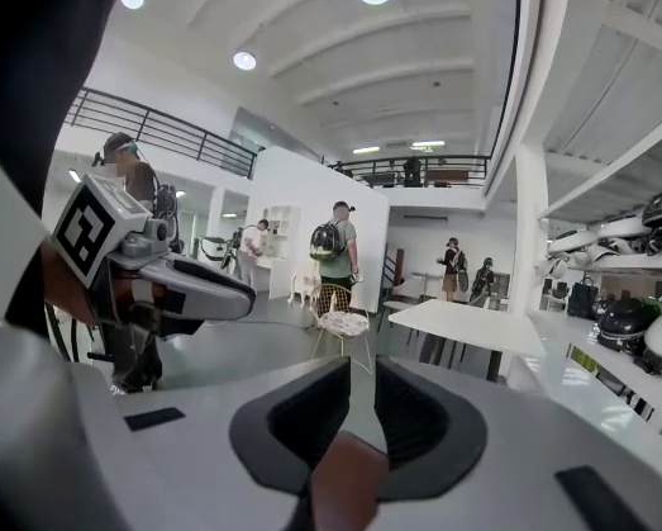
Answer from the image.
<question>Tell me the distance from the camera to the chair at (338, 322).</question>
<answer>1.54 m</answer>
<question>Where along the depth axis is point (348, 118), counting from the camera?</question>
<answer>5.28 m</answer>
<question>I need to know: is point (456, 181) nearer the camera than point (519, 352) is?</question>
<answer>no</answer>
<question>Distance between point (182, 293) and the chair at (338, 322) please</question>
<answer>1.49 m</answer>
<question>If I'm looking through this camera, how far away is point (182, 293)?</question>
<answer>0.13 m</answer>
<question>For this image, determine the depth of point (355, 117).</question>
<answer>5.18 m</answer>
